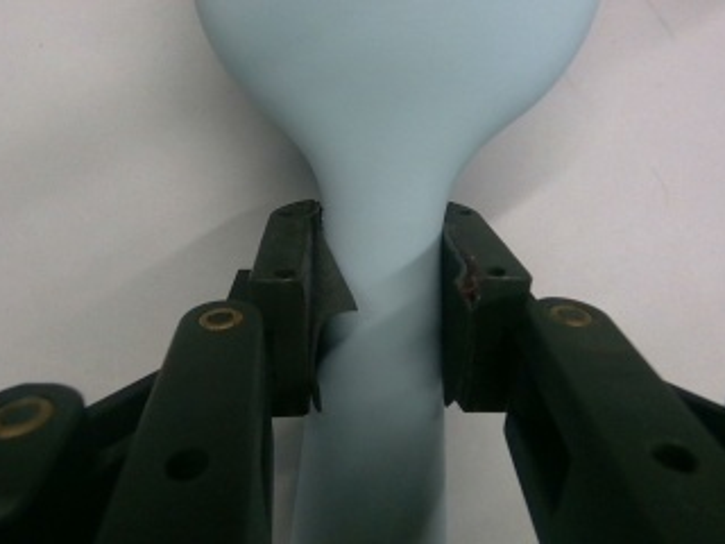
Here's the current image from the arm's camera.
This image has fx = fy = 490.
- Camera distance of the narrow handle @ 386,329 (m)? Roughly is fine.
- Depth: 0.08 meters.
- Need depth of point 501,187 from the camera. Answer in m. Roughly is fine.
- About 0.12 meters.
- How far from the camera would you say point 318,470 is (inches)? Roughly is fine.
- Point 318,470 sits about 3 inches away.
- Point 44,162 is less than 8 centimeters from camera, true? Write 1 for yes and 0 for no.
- 0
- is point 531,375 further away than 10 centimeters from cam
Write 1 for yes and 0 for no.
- 0
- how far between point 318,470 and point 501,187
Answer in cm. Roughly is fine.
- 7 centimeters or so.
